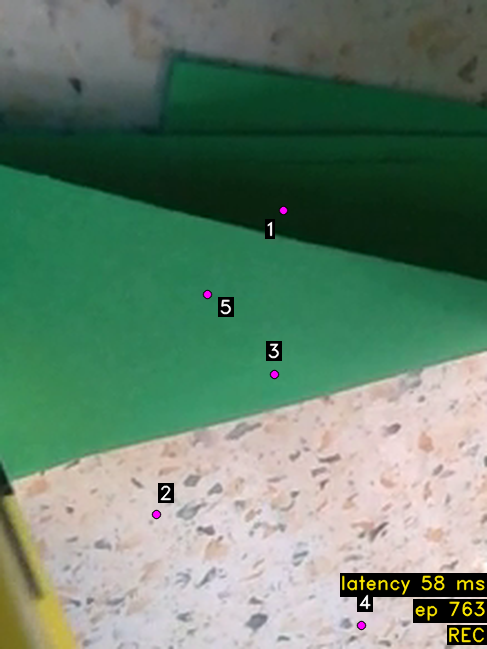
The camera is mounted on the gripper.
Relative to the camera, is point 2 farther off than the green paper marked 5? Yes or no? yes
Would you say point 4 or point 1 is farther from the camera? point 4
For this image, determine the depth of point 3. 10.1 centimeters
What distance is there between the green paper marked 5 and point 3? 1.5 centimeters
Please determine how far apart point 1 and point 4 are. 8.4 centimeters
